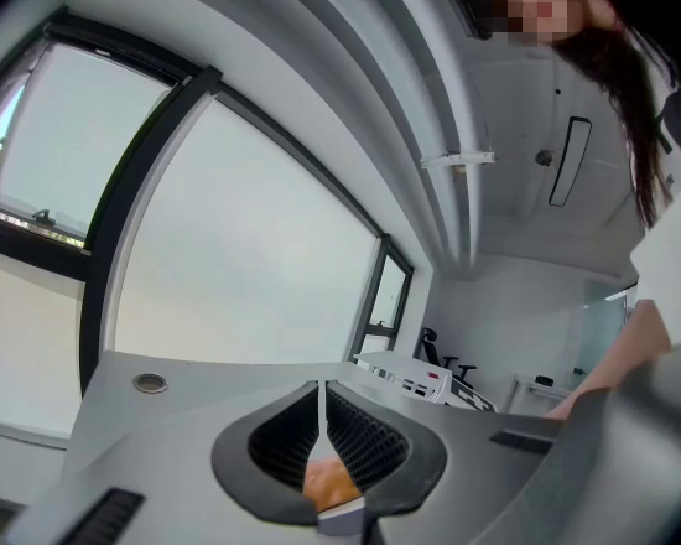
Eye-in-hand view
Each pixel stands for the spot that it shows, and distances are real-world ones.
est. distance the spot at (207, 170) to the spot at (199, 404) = 821 mm
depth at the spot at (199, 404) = 228 mm
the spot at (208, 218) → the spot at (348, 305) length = 1143 mm
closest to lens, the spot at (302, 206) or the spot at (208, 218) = the spot at (208, 218)
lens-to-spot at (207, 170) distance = 616 mm
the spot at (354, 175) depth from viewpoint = 1053 mm
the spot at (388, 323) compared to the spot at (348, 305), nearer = the spot at (348, 305)
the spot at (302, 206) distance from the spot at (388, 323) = 1673 mm
